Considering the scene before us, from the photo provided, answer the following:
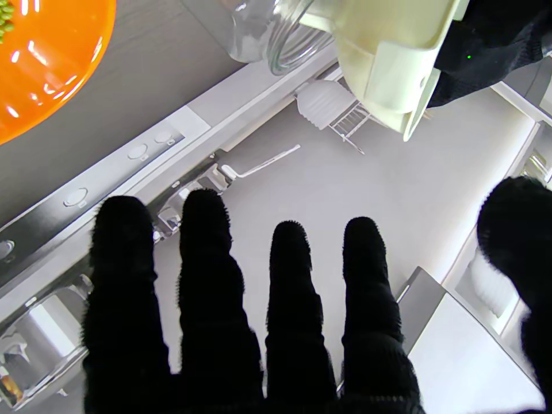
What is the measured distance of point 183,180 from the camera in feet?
1.515

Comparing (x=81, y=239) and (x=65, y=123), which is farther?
(x=81, y=239)

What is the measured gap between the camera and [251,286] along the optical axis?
43.4cm

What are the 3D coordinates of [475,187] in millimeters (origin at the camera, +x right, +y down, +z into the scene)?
(364, -36, 572)

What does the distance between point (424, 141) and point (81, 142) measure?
55.3cm

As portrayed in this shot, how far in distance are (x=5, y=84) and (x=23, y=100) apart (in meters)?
0.013

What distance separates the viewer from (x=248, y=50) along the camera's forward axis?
0.192 metres

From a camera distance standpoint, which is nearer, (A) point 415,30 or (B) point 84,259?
(A) point 415,30

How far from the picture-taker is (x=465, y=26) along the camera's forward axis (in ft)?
0.677

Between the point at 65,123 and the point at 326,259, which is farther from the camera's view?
the point at 326,259

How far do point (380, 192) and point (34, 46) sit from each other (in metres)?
0.471

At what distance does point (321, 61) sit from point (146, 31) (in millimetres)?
346

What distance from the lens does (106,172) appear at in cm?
44.1

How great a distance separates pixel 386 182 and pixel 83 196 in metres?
0.465

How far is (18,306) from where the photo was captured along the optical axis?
1.211 ft

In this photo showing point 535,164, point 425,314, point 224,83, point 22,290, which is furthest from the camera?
point 535,164

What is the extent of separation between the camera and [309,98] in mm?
547

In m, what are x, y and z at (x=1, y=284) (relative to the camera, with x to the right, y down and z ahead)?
(-0.329, 0.093, 0.373)

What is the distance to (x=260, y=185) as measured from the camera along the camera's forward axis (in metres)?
0.486

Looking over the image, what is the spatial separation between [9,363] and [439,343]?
0.546 m

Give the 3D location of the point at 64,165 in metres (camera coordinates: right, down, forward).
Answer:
(-0.264, -0.052, 0.389)

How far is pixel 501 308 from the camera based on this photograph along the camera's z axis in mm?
501

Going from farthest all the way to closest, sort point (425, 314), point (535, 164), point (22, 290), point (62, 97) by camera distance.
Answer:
1. point (535, 164)
2. point (425, 314)
3. point (22, 290)
4. point (62, 97)
